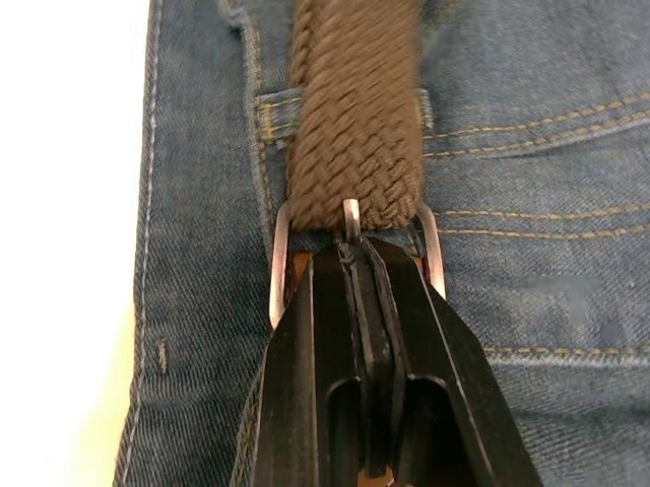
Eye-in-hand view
Operator: Judge whether the spot at (627, 246) lies more than 4.4 cm away from the camera. Yes or no?
Robot: yes
Operator: How far from the camera would you say the spot at (64, 119) is?
Robot: 12.4 cm
Operator: Estimate how far from the lens the spot at (22, 288) is.
Robot: 10.8 cm
